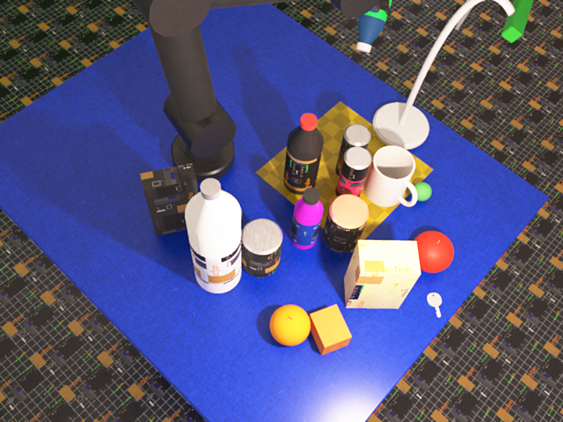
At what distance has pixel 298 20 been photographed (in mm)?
2801

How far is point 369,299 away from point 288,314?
0.157 m

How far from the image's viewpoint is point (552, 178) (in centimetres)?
242.9

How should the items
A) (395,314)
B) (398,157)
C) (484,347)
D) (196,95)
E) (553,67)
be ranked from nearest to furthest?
(196,95) < (395,314) < (398,157) < (484,347) < (553,67)

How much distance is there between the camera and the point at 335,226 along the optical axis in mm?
1099

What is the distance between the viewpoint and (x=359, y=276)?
0.991 metres

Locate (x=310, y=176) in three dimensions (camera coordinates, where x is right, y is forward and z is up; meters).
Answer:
(0.057, 1.182, 0.069)

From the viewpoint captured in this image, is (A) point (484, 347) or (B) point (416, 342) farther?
(A) point (484, 347)

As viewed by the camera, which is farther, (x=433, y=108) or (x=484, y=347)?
(x=433, y=108)

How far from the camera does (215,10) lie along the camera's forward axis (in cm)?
149.4

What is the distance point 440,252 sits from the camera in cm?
111.0

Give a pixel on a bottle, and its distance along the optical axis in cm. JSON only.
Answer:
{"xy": [370, 28], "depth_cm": 120.0}

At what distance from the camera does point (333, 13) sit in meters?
2.835

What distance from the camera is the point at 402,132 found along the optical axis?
51.64 inches

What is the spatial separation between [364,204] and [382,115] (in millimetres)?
311

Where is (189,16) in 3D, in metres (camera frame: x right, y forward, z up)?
(-0.133, 0.858, 0.282)

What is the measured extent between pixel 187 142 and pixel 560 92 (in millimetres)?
2144

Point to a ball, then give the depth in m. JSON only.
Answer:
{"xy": [423, 191], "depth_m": 1.216}

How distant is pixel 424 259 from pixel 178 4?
0.631 metres
